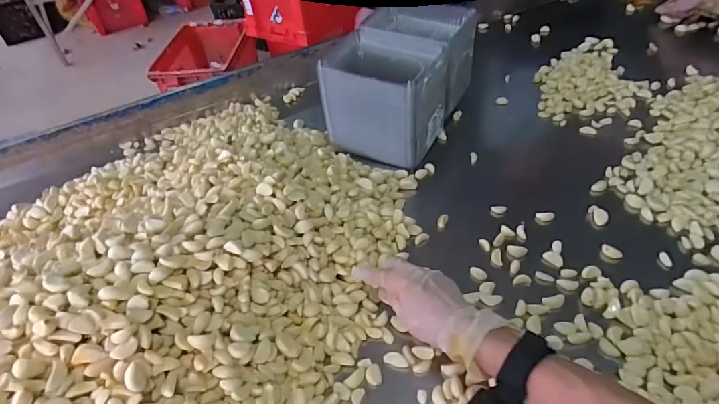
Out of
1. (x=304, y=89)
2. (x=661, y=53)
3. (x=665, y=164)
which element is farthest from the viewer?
(x=661, y=53)

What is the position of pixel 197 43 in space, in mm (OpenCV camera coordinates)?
(-946, -927, 2615)

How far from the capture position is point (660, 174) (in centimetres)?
69.2

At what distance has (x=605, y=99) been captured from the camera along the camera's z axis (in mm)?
855

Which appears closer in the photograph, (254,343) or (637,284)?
(254,343)

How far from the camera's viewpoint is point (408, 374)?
1.693 feet

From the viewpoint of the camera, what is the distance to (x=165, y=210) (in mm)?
592

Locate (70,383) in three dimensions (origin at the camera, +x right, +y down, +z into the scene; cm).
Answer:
(-26.5, 16.7, 40.9)

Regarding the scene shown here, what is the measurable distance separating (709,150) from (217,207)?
29.84 inches

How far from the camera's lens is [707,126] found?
2.431 feet

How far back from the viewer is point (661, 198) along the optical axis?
2.177ft

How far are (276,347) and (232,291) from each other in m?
0.081

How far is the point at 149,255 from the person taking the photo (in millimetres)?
482

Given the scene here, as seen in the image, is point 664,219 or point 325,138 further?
point 325,138

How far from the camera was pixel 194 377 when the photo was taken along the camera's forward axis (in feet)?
1.448

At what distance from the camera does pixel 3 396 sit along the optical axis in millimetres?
393

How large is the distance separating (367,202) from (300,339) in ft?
0.756

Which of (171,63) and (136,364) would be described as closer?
(136,364)

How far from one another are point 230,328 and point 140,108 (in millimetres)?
575

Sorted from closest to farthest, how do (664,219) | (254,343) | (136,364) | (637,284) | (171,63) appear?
(136,364) → (254,343) → (637,284) → (664,219) → (171,63)

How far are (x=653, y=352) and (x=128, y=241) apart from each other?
598 millimetres

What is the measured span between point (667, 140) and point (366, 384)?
0.644 metres

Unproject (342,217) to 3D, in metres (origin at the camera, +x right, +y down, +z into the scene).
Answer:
(-0.024, 0.021, 0.635)
